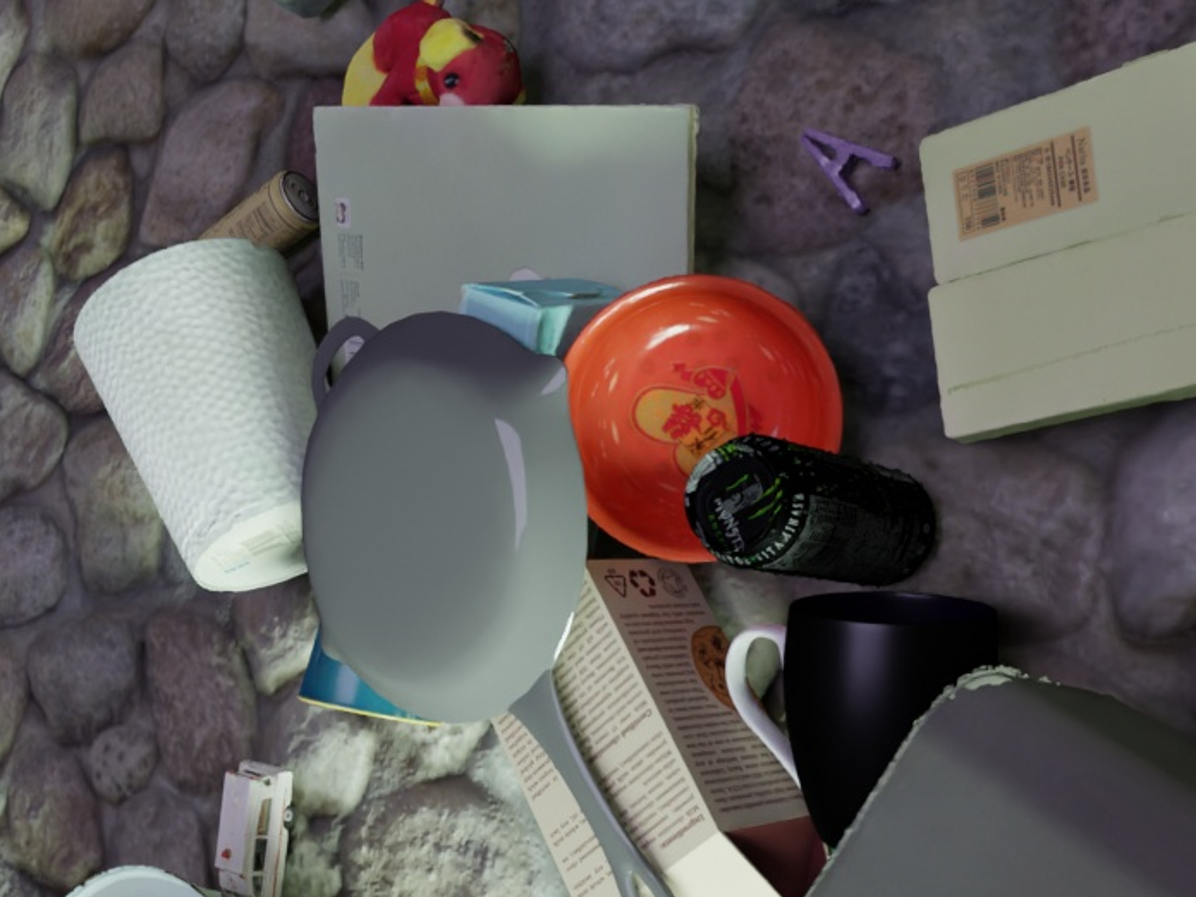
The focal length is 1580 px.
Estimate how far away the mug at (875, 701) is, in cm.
66.3
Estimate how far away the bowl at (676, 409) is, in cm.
72.1
